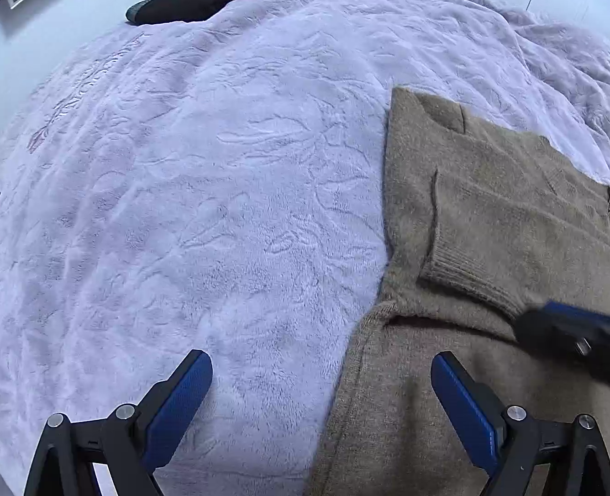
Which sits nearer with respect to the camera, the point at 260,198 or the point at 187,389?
the point at 187,389

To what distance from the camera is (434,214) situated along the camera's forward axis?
0.156 m

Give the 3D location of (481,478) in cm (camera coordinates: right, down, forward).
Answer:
(10.2, 13.1, 9.7)

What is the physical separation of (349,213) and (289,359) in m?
0.092

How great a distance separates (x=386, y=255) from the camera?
0.160 metres

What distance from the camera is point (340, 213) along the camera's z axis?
0.171 m

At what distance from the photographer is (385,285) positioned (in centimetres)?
14.5

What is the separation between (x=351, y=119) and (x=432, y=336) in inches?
6.49

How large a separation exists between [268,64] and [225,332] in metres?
0.243

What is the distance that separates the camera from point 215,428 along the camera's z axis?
117 millimetres

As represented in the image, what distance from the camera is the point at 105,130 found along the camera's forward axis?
0.201 metres

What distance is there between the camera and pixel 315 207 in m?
0.172

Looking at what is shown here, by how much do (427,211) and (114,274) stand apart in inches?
7.90

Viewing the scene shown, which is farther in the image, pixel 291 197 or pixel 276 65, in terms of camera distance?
pixel 276 65

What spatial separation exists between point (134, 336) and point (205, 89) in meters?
0.215

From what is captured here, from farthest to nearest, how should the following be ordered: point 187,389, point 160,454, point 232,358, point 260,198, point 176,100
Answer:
point 176,100, point 260,198, point 232,358, point 187,389, point 160,454

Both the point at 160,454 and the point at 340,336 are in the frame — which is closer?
the point at 160,454

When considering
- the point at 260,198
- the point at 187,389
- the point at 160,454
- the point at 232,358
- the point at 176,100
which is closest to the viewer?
the point at 160,454

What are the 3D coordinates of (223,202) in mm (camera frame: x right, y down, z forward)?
(-51, -30, 173)

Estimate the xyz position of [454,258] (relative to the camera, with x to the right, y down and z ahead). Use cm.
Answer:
(8.4, 0.5, 14.4)

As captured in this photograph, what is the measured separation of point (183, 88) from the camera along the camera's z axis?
225 millimetres

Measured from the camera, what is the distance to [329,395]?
4.96 inches

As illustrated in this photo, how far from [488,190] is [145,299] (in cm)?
23.7
